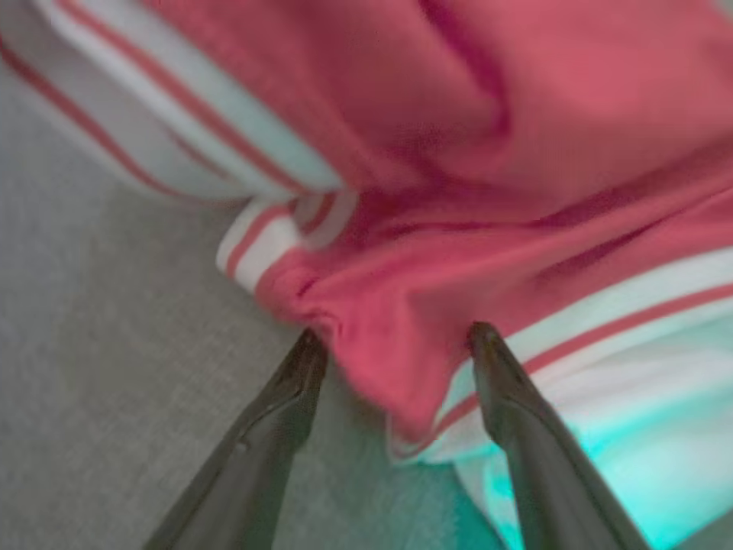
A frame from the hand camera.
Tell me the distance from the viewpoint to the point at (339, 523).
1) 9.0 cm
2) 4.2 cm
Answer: 1
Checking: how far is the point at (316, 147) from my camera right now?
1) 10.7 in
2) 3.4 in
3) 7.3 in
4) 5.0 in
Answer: 2
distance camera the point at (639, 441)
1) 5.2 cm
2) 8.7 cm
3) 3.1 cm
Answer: 2
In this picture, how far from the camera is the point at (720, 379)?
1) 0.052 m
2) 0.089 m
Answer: 2
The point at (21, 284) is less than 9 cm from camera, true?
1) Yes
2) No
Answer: 2
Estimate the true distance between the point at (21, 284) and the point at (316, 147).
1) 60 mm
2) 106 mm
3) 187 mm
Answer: 2
